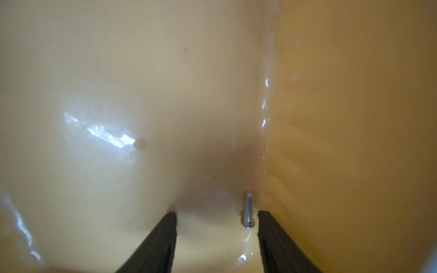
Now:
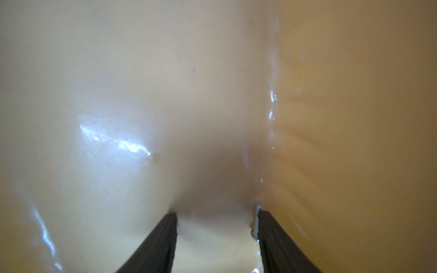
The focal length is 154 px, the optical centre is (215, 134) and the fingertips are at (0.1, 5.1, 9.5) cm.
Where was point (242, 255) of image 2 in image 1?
[230, 242]
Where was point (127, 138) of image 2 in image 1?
[110, 121]
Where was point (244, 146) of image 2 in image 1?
[235, 134]
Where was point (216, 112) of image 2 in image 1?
[207, 98]
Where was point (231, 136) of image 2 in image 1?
[222, 124]
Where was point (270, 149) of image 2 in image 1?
[262, 138]
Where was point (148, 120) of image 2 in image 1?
[134, 103]
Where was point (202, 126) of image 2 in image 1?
[192, 112]
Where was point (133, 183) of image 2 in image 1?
[117, 170]
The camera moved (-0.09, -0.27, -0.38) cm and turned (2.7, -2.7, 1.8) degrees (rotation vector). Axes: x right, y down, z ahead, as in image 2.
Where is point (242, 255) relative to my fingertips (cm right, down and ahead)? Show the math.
Match in image 1: (230, 242)
Lens distortion: small
With the camera's turn undone = (230, 242) rotated by (-2.7, 2.7, -1.8) degrees = (242, 253)
Parallax in y = 253 - 255 = -2 px, too small to triangulate
Depth by eye: about 11.1 cm
Right of the camera: about 1.9 cm
Down from the camera: about 8.2 cm
Offset = (right, down, depth) - fingertips = (1.9, 8.2, 11.1) - (0.1, 5.1, 9.5) = (1.8, 3.1, 1.6) cm
Between the fingers? no
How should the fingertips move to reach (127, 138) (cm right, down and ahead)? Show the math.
Match in image 1: (110, 121)
Lens distortion: small
With the camera's turn undone = (110, 121) rotated by (-2.7, 2.7, -1.8) degrees = (120, 132)
Parallax in x = 120 - 127 = -7 px, too small to triangulate
Depth by eye: about 7.8 cm
Right of the camera = (x - centre x) * depth / focal length = (127 - 215) * 7.8 / 154 = -4.5 cm
Down from the camera = (y - centre y) * depth / focal length = (138 - 134) * 7.8 / 154 = 0.2 cm
Offset = (right, down, depth) - fingertips = (-4.5, 0.2, 7.8) - (0.1, 5.1, 9.5) = (-4.6, -4.9, -1.7) cm
Between the fingers? no
